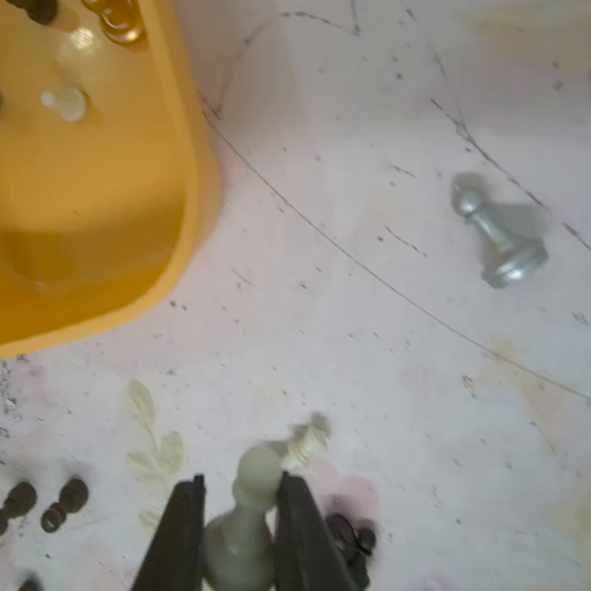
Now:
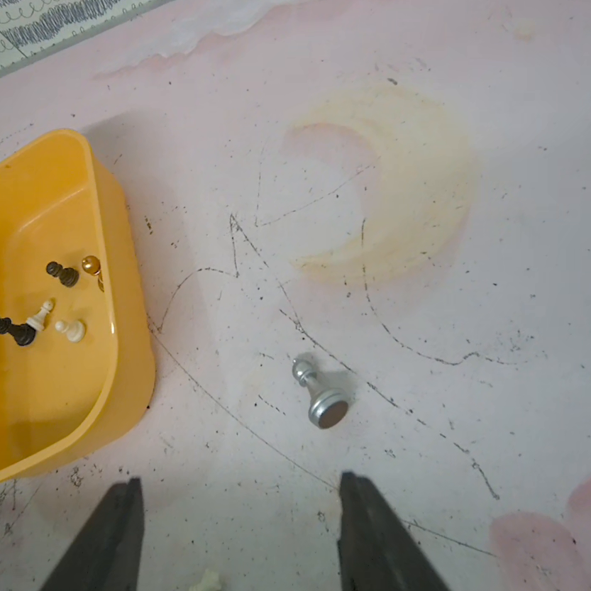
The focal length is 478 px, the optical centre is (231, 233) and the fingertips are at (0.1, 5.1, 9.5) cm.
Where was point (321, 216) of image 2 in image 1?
out of view
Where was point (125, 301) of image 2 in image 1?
[191, 80]
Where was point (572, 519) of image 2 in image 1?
out of view
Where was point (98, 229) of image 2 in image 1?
out of view
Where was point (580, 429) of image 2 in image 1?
out of view
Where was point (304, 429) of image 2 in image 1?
[455, 278]
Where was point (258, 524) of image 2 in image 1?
[376, 382]
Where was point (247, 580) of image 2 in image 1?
[359, 437]
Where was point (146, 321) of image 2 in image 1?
[197, 98]
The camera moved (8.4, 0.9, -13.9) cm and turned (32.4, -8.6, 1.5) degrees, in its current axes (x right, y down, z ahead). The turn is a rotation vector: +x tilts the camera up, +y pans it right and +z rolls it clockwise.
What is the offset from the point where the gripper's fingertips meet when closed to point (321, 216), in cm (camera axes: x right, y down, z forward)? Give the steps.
Same point in image 1: out of view, so can't triangulate
Estimated depth ≈ 34.3 cm
Right of the camera = (x - centre x) · depth / focal length = (321 - 231) · 34.3 / 478 = 6.5 cm
Down from the camera = (y - centre y) · depth / focal length = (216 - 233) · 34.3 / 478 = -1.2 cm
Offset = (right, down, depth) - fingertips = (6.5, -1.2, 34.3) - (0.1, 5.1, 9.5) = (6.4, -6.3, 24.8) cm
Between the fingers? no
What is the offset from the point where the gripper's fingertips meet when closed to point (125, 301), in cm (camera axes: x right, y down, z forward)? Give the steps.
Same point in image 1: (191, 80)
Lens distortion: small
Corrected for the turn = (191, 80) rotated by (-32.4, 8.6, -1.5) degrees = (265, 359)
Shift in x = 265 - 125 = 140 px
Pixels from centre = 265 - 231 = 34 px
Depth = (focal length · move right - pixels from centre · move ahead) / shift = (478 · 8.4 - 34 · (-13.9)) / 140 = (4015.2 - (-472.6)) / 140 = 4487.8 / 140 = 32.1 cm
Right of the camera ≈ -7.1 cm
Down from the camera ≈ 4.2 cm
Offset = (right, down, depth) - fingertips = (-7.1, 4.2, 32.1) - (0.1, 5.1, 9.5) = (-7.2, -0.9, 22.6) cm
Between the fingers? no
